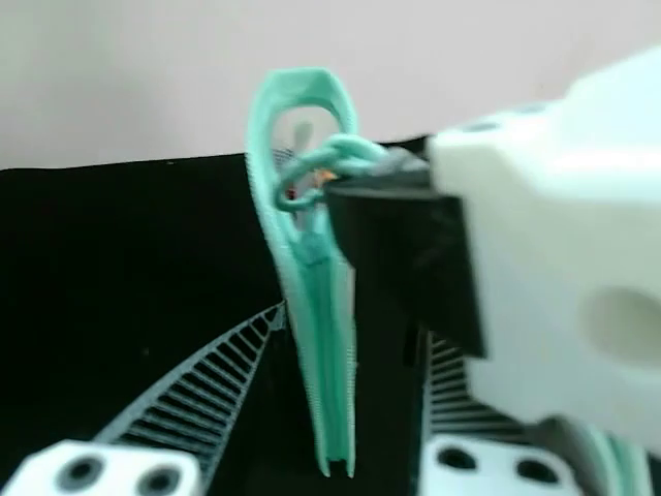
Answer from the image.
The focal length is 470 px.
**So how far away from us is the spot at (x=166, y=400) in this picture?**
Approx. 9.3 centimeters.

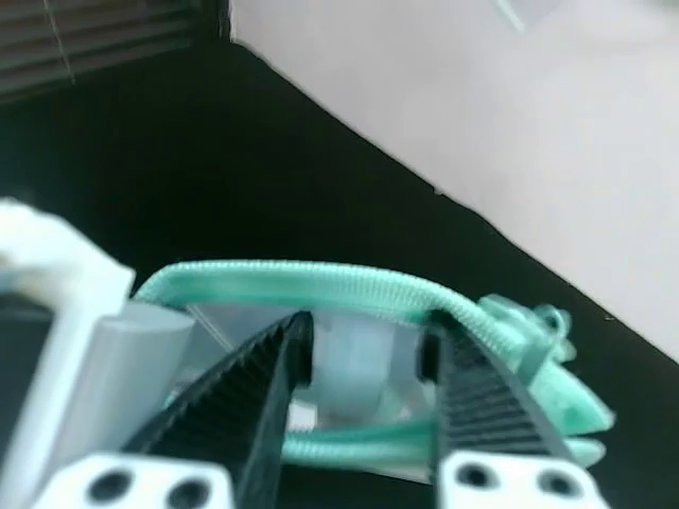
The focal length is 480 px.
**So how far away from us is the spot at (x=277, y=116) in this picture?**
Approx. 50.2 centimeters.

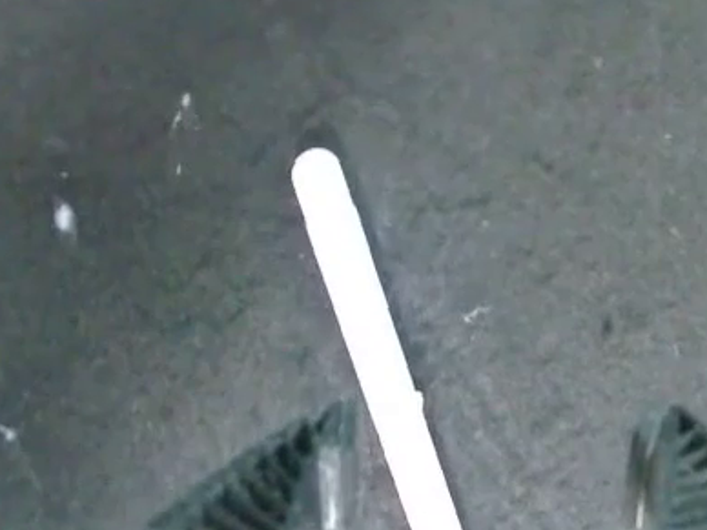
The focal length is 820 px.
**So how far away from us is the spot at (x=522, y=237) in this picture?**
Approx. 20.5 centimeters.

